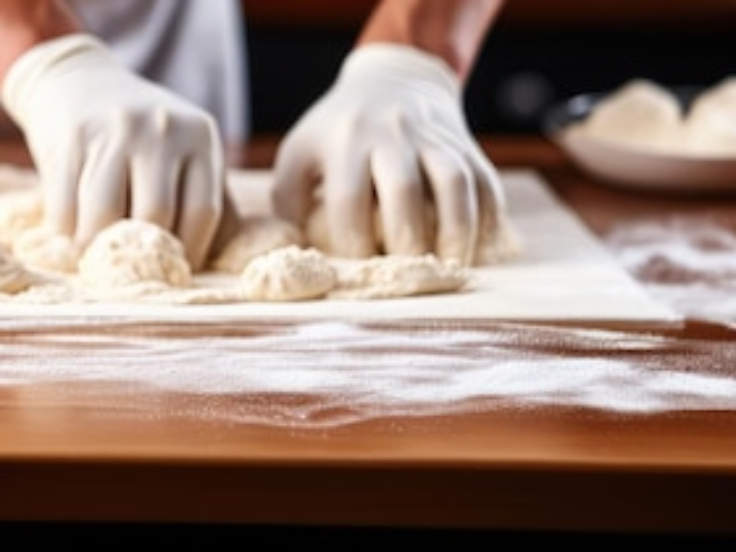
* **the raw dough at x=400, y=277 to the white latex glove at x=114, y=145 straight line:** 0.5 ft.
